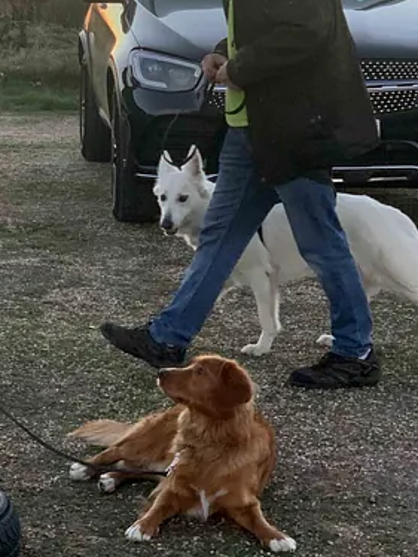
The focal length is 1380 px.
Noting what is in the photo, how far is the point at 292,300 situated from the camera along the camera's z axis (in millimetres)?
7179

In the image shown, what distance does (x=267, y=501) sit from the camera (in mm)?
4406

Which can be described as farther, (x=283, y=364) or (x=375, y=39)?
(x=375, y=39)

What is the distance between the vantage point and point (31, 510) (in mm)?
4266

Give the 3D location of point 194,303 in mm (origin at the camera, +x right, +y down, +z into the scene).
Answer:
(-61, 98, 5555)

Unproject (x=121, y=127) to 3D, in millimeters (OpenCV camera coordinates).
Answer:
(-534, -921, 8345)

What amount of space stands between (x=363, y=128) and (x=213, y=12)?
11.1ft

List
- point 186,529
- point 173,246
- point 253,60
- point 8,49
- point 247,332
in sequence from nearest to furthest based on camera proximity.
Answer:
point 186,529
point 253,60
point 247,332
point 173,246
point 8,49

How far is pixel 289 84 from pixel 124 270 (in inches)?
99.5

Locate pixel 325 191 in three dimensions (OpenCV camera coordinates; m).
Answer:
(0.46, -0.34, 5.44)

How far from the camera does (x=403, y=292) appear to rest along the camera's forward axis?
6007 mm

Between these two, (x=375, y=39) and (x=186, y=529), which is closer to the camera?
(x=186, y=529)

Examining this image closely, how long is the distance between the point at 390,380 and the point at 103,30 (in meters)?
4.81

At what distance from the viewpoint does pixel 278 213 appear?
6.32 meters

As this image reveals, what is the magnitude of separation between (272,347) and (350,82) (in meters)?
1.42

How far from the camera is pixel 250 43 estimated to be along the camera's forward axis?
17.3 feet

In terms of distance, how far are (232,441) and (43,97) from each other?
41.4 ft

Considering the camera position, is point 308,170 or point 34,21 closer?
point 308,170

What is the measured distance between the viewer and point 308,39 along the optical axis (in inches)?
204

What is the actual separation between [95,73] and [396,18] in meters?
2.52

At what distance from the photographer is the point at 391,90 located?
8.24 m

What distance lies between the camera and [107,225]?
8.76 metres

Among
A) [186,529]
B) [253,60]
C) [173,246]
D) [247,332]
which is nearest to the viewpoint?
[186,529]
